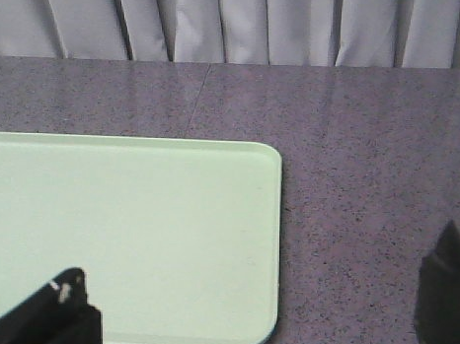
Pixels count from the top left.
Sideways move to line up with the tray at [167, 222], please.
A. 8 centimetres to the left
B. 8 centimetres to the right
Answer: A. 8 centimetres to the left
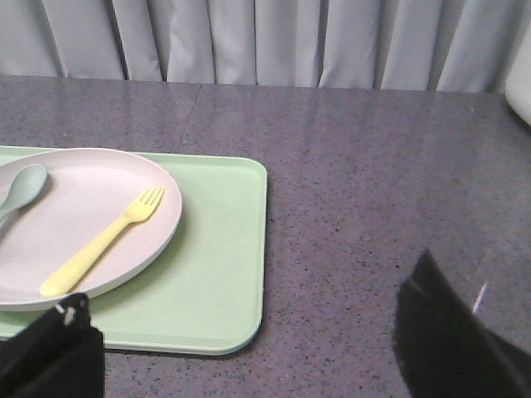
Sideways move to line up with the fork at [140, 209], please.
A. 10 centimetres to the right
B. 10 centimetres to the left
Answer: B. 10 centimetres to the left
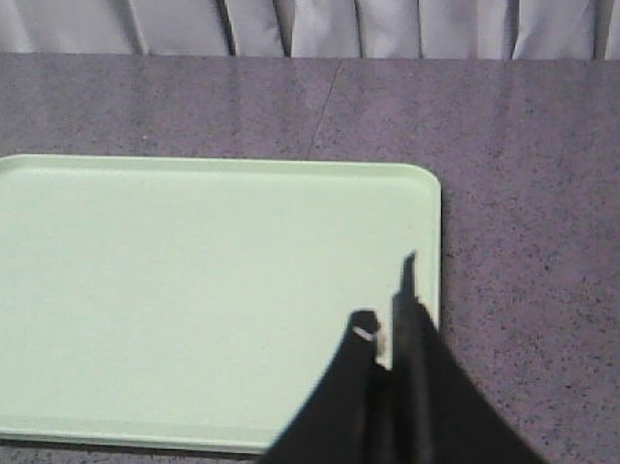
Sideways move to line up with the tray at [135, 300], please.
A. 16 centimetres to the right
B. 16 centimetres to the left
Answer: B. 16 centimetres to the left
